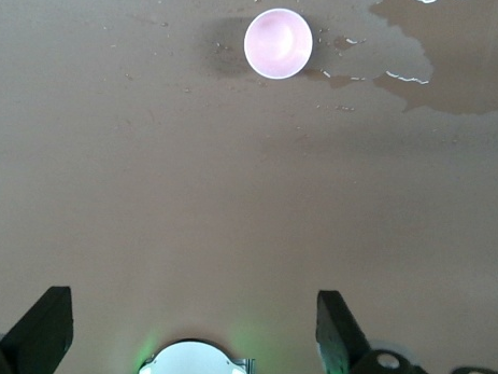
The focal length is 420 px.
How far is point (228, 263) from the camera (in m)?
0.661
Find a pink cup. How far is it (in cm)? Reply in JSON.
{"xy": [279, 42], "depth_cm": 50.2}
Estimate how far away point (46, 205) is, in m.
0.635
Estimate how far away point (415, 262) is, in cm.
65.1
